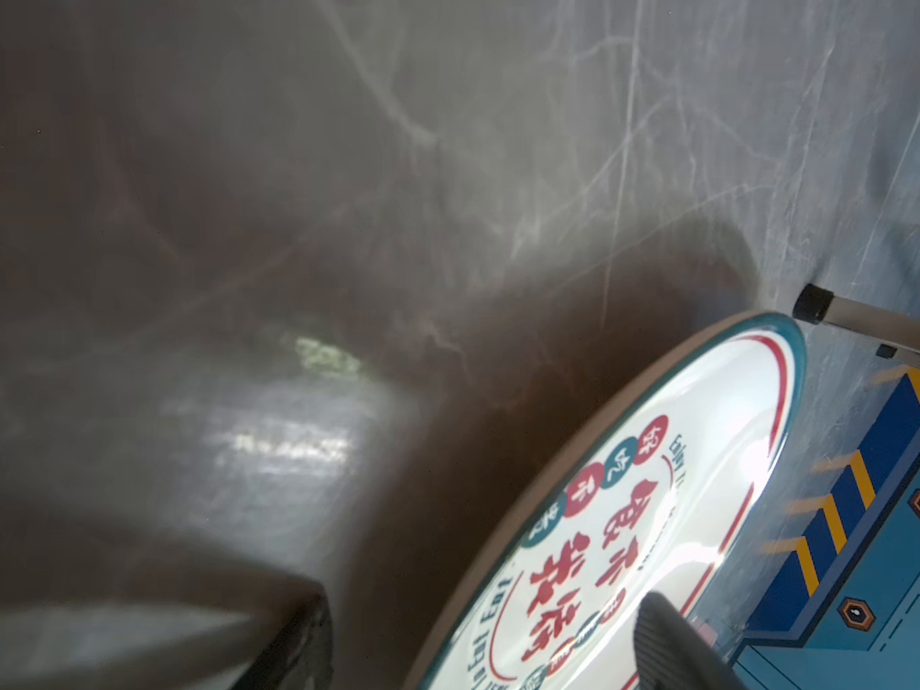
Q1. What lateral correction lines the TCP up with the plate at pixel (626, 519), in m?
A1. 0.045 m to the right

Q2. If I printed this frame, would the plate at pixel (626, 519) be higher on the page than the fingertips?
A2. yes

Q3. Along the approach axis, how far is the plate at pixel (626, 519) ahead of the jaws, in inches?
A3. 1.7 in

